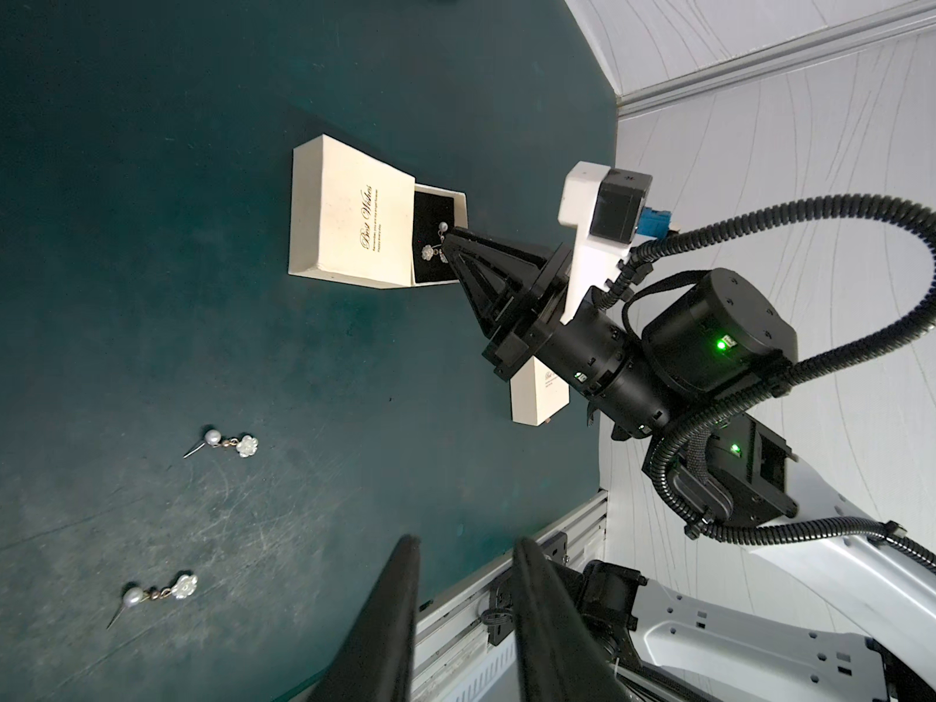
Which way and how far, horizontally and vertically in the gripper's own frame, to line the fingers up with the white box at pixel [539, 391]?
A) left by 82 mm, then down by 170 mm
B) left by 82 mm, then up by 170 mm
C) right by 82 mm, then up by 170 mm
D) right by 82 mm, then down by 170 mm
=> D)
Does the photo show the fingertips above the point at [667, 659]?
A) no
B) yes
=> B)
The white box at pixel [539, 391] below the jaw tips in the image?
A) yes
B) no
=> B)
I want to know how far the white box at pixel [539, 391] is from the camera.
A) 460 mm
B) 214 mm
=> A)
